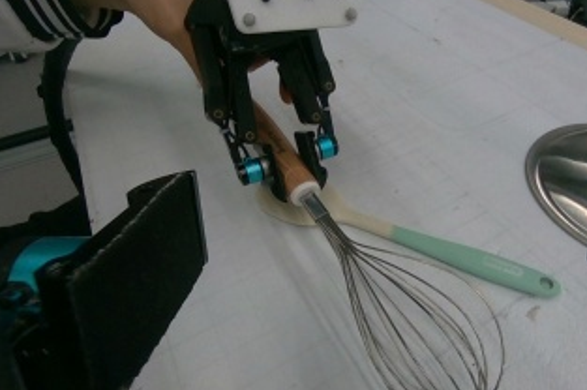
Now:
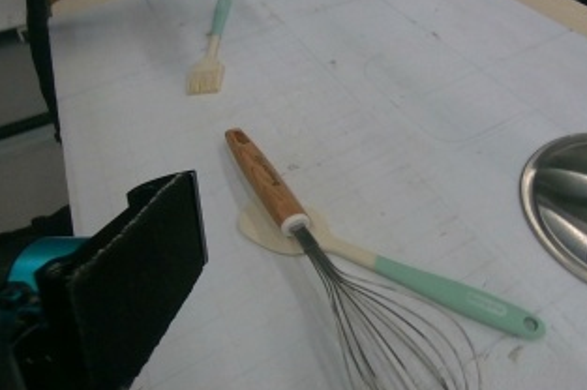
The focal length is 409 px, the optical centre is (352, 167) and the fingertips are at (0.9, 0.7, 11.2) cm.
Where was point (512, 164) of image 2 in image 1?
[517, 149]
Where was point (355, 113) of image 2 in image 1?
[364, 104]
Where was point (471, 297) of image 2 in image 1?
[488, 260]
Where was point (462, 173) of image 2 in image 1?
[470, 157]
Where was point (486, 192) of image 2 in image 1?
[494, 173]
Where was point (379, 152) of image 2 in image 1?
[390, 138]
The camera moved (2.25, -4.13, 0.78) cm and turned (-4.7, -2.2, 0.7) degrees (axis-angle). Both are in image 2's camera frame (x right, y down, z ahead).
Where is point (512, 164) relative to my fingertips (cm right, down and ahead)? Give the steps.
In image 1: (517, 149)
Lens distortion: small
With the camera's turn undone = (517, 149) rotated by (4.7, 2.2, -0.7) degrees = (536, 112)
Shift in y = 112 - 164 = -52 px
Pixels from centre = 112 - 167 = -55 px
Depth = (focal length * move down - pixels from centre * move ahead) / shift = (409 * (-4.13) - (-55) * 0.78) / (-52) = (-1689.17 - (-42.9)) / (-52) = -1646.27 / (-52) = 31.7 cm
Right of the camera = (x - centre x) * depth / focal length = (512 - 352) * 31.7 / 409 = 12.4 cm
Down from the camera = (y - centre y) * depth / focal length = (164 - 167) * 31.7 / 409 = -0.2 cm
Offset = (right, down, depth) - fingertips = (12.4, -0.2, 31.7) - (0.9, 0.7, 11.2) = (11.5, -0.9, 20.5) cm
Between the fingers? no
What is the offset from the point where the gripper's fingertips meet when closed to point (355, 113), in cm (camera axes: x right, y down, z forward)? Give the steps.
In image 1: (364, 104)
Lens distortion: small
With the camera's turn undone = (364, 104) rotated by (4.7, 2.2, -0.7) degrees = (379, 69)
Shift in y = 69 - 113 = -44 px
Pixels from centre = 69 - 167 = -98 px
Depth = (focal length * move down - pixels from centre * move ahead) / shift = (409 * (-4.13) - (-98) * 0.78) / (-44) = (-1689.17 - (-76.44)) / (-44) = -1612.73 / (-44) = 36.7 cm
Right of the camera = (x - centre x) * depth / focal length = (355 - 352) * 36.7 / 409 = 0.3 cm
Down from the camera = (y - centre y) * depth / focal length = (113 - 167) * 36.7 / 409 = -4.8 cm
Offset = (right, down, depth) - fingertips = (0.3, -4.8, 36.7) - (0.9, 0.7, 11.2) = (-0.6, -5.5, 25.5) cm
Between the fingers? no
